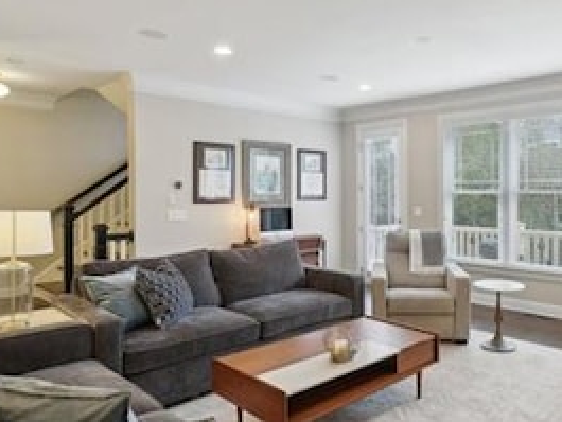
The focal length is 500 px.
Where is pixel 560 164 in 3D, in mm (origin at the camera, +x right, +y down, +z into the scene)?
(2887, -484, 4640)

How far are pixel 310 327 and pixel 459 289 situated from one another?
1279mm

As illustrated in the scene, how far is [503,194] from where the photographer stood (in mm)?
5144

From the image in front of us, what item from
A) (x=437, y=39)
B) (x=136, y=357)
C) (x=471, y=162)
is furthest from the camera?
(x=471, y=162)

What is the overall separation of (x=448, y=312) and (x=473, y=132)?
242cm

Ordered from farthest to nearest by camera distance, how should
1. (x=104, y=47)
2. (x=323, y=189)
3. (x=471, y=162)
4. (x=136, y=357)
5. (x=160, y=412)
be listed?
(x=323, y=189) → (x=471, y=162) → (x=104, y=47) → (x=136, y=357) → (x=160, y=412)

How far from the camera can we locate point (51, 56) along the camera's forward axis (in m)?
4.72

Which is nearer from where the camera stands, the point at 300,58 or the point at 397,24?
the point at 397,24

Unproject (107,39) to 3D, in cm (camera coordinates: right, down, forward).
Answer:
(-123, -129, 413)

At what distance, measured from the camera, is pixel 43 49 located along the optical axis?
4530 millimetres

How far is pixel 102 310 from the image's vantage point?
3.21m

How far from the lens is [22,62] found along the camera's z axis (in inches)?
197

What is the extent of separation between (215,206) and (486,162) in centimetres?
308

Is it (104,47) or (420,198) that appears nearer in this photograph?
(104,47)

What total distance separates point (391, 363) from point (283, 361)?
636mm

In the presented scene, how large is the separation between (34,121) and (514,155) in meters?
5.72

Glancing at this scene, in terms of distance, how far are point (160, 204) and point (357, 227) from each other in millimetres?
2667

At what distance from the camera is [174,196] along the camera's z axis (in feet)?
17.9

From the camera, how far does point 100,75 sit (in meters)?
5.36

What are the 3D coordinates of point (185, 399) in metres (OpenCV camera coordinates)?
(-0.54, 1.17, 3.29)

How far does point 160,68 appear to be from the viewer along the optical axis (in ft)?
16.5

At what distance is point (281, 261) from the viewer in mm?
4508
